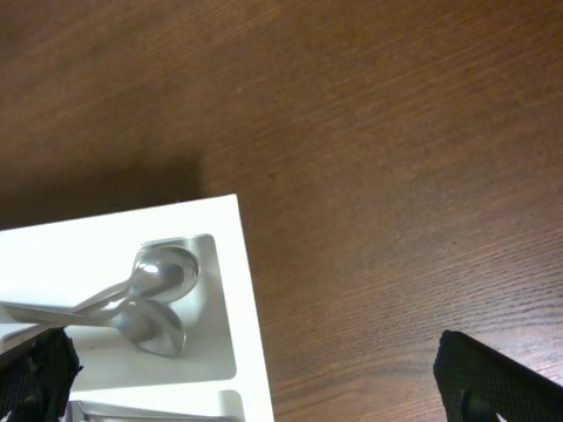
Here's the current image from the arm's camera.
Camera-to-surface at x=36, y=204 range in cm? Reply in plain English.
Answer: Seen from the camera, the surface at x=36, y=204 lies at a depth of 28.9 cm.
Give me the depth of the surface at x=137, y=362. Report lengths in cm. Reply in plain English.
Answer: The range from the camera to the surface at x=137, y=362 is 26.9 cm.
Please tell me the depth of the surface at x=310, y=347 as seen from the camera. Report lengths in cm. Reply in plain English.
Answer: From the viewpoint of this photo, the surface at x=310, y=347 is 28.3 cm away.
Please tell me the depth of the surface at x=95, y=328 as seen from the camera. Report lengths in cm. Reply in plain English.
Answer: As far as I can tell, the surface at x=95, y=328 is 28.7 cm from the camera.
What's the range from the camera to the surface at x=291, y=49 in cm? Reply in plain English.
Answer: As far as I can tell, the surface at x=291, y=49 is 27.3 cm from the camera.
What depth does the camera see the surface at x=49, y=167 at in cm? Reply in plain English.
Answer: In camera coordinates, the surface at x=49, y=167 has a depth of 28.7 cm.
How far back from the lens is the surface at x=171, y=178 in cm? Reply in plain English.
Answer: The estimated depth of the surface at x=171, y=178 from the camera is 28.2 cm.
